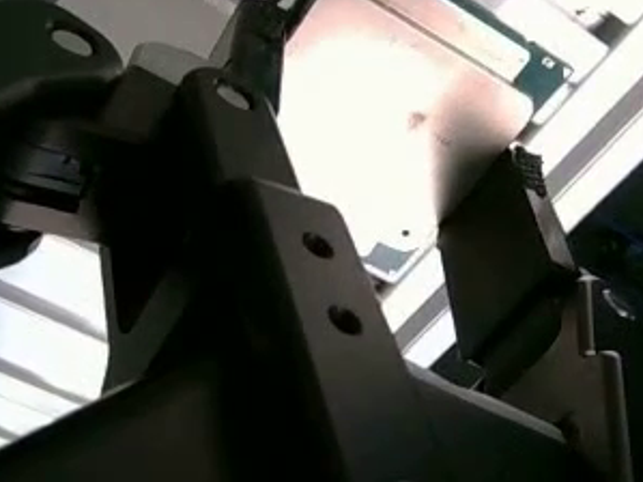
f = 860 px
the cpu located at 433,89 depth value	14.7cm
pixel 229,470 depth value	7.3cm
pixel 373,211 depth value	16.1cm
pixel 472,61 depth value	14.5cm
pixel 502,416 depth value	9.7cm
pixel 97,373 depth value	34.5cm
